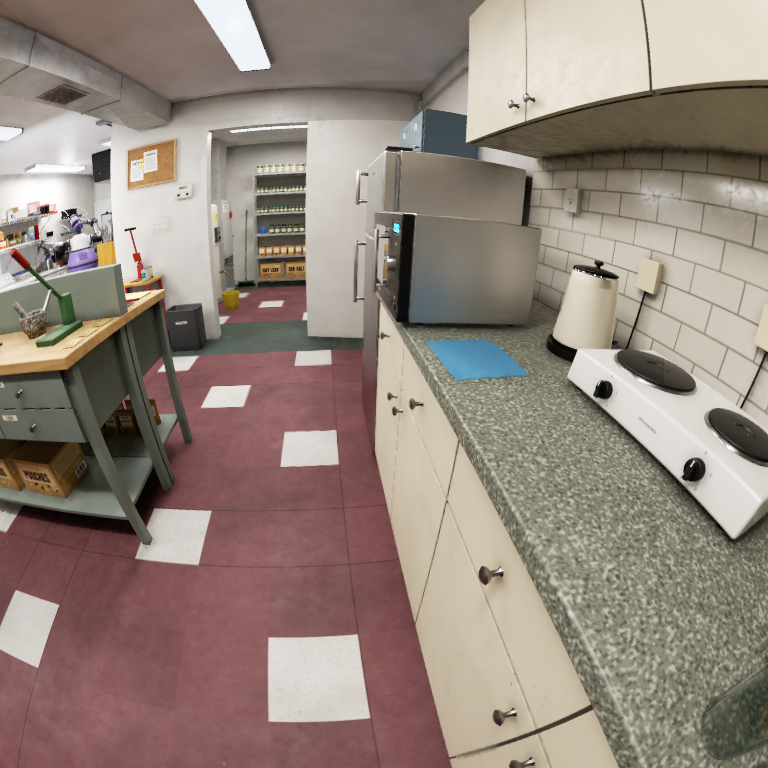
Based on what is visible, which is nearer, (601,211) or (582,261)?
(601,211)

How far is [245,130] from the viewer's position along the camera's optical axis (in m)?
3.481

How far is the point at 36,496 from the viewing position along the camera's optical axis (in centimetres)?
104.4

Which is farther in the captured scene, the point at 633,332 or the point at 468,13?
the point at 468,13

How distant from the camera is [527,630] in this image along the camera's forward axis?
1.098 ft

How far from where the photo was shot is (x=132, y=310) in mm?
1176

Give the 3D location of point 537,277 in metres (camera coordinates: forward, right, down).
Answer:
(1.296, 0.615, -0.427)

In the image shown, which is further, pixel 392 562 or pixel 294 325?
pixel 294 325

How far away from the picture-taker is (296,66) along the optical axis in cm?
185.8

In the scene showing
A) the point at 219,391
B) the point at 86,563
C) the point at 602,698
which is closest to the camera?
the point at 602,698

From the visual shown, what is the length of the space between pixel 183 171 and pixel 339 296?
76.66 inches

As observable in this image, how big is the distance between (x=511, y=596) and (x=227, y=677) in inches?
39.59

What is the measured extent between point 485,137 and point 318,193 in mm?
2142

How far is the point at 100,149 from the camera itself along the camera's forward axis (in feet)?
9.329

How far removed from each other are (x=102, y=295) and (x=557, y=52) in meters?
1.637

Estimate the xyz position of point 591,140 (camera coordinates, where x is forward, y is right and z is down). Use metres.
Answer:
(0.727, 0.590, -0.693)

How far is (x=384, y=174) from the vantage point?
46.19 inches

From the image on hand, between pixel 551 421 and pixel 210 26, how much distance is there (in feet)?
7.999

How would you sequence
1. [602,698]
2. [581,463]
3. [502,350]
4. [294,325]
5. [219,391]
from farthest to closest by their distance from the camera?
[294,325] → [219,391] → [502,350] → [581,463] → [602,698]

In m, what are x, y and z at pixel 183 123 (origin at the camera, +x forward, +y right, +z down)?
(2.266, -1.820, -2.365)

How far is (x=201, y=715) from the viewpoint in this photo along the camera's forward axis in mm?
637

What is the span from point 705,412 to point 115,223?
4.137 meters

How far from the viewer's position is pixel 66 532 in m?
1.109
